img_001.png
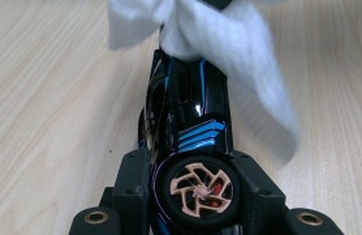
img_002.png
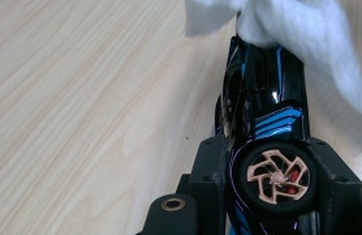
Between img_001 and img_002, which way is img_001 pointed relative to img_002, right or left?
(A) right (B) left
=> A
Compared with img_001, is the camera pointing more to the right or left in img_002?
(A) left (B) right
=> A
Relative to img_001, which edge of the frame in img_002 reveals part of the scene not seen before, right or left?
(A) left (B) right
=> A
